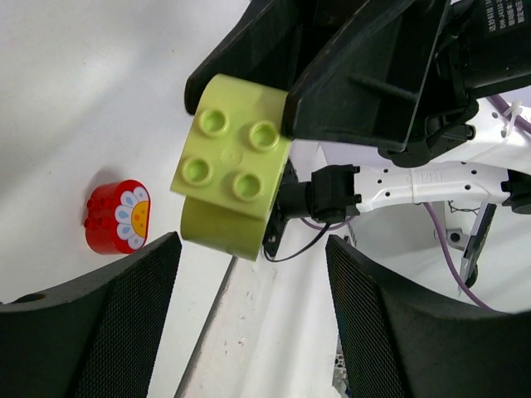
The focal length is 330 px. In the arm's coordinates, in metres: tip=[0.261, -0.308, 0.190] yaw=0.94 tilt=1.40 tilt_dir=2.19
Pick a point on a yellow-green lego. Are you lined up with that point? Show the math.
Yellow-green lego: pixel (235, 152)
Where the gripper would land if lowered vertically: (39, 261)
Gap right in the picture ≈ -0.051 m, after correcting for the viewing angle (in raw pixels, the point is right of the landing spot)
Gap up in the picture ≈ 0.015 m
Picture right, in the arm's axes = (cos(yaw), sin(yaw)) = (cos(0.94), sin(0.94)) = (0.590, 0.808)
Picture up, in the arm's axes = (-sin(yaw), cos(yaw)) = (-0.808, 0.590)
Move = gap right × picture right + gap up × picture up = -0.051 × (0.590, 0.808) + 0.015 × (-0.808, 0.590) = (-0.042, -0.032) m
Target = tip + move = (0.261, -0.308) + (-0.042, -0.032) = (0.219, -0.340) m
Length of the move = √((-0.042)² + (-0.032)²) = 0.053 m
Lined up (within 0.02 m)? 0.053 ≥ 0.02, so no
